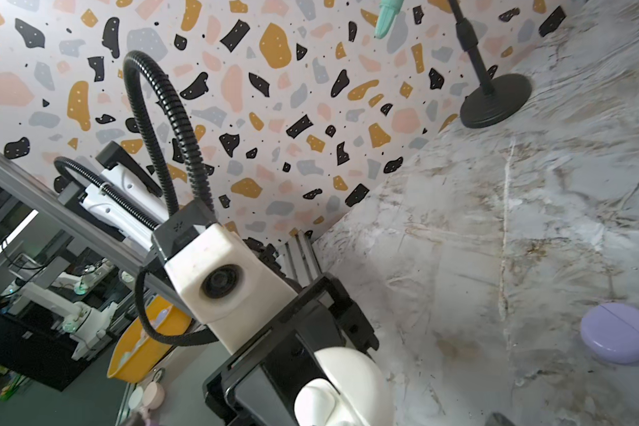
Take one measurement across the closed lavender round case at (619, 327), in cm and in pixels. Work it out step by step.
Physical size ≈ 4.9 cm
Endpoints: (615, 363), (623, 303)
Size in pixels = √((623 - 615)² + (363 - 303)²) = 61 px
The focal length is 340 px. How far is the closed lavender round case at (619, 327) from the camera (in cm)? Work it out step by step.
Depth = focal length · physical size / size in pixels = 340 · 4.9 / 61 = 27.3 cm
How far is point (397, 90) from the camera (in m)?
0.69
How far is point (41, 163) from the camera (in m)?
0.61
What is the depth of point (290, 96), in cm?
65.6
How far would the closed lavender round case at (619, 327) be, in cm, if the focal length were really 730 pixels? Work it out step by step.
Depth = focal length · physical size / size in pixels = 730 · 4.9 / 61 = 58.6 cm
